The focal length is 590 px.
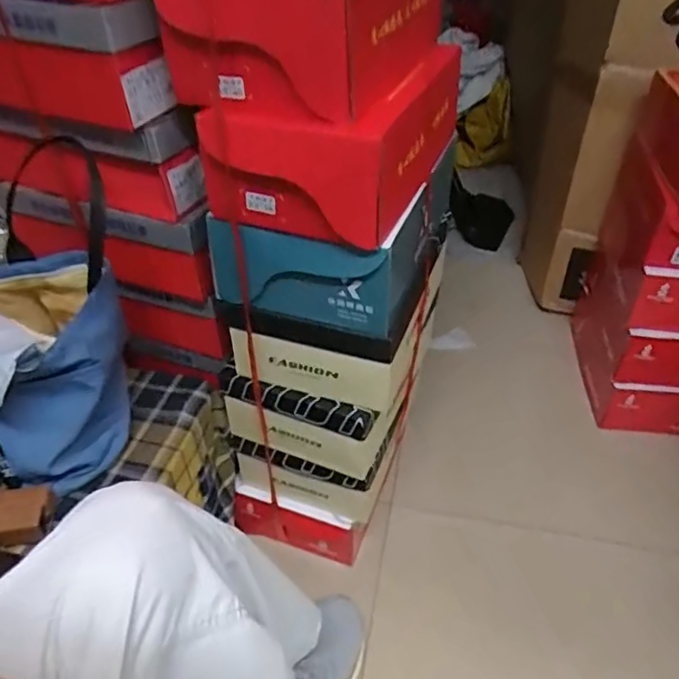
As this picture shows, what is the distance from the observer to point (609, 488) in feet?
3.446

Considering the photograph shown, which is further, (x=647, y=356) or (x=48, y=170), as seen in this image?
(x=647, y=356)

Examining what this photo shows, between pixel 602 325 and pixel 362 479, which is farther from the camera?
pixel 602 325

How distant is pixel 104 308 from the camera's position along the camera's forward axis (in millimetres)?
621

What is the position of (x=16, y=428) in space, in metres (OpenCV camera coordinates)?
(-0.359, 0.099, 0.660)

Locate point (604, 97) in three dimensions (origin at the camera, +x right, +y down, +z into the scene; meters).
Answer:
(0.492, -0.449, 1.105)

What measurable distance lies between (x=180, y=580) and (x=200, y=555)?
0.021 metres

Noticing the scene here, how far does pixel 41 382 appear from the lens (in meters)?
0.626

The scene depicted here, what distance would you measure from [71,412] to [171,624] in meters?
0.365

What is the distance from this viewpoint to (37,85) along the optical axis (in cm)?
61.5

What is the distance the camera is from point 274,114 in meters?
0.577

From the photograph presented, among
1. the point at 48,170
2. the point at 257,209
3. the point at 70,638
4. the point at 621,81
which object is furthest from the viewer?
the point at 621,81

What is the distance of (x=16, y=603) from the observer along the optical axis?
13.83 inches

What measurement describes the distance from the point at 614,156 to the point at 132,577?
1167 millimetres

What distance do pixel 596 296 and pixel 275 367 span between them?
0.783 m

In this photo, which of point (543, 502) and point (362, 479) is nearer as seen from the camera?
point (362, 479)

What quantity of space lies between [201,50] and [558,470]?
0.912m

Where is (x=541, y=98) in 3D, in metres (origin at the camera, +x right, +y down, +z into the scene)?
(0.486, -0.580, 1.433)

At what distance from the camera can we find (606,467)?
107.2cm

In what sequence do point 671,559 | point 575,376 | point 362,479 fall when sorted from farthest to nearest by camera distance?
1. point 575,376
2. point 671,559
3. point 362,479

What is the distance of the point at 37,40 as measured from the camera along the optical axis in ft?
1.929

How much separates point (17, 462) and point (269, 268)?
368 millimetres

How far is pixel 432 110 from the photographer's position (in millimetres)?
650
